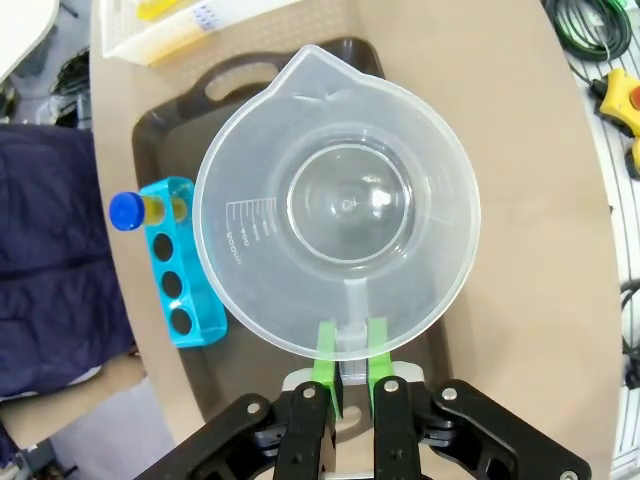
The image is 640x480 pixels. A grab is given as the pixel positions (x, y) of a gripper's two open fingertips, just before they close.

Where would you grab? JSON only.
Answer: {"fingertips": [[143, 182], [143, 239]]}

